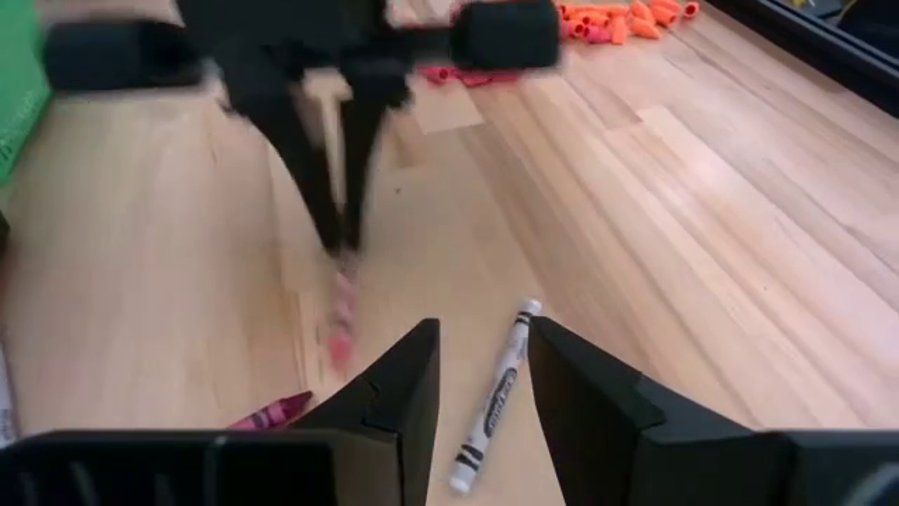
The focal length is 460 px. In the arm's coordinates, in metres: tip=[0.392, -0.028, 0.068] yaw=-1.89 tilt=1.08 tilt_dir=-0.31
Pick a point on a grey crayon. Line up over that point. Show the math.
Grey crayon: at (495, 401)
Going straight down, the gripper lands at: (477, 442)
Gap right in the image ≈ 0.008 m
Gap up in the image ≈ 0.015 m
Image right, in the arm's axes = (cos(yaw), sin(yaw)) = (cos(-1.89), sin(-1.89)) = (-0.314, -0.949)
Image up, in the arm's axes = (-sin(yaw), cos(yaw)) = (0.949, -0.314)
Move = gap right × image right + gap up × image up = 0.008 × (-0.314, -0.949) + 0.015 × (0.949, -0.314) = (0.012, -0.012) m
Goal = tip + move = (0.392, -0.028) + (0.012, -0.012) = (0.404, -0.040) m
Distance to move = √(0.012² + (-0.012)²) = 0.017 m
Lined up before moving (within 0.02 m)? 0.017 < 0.02, so yes
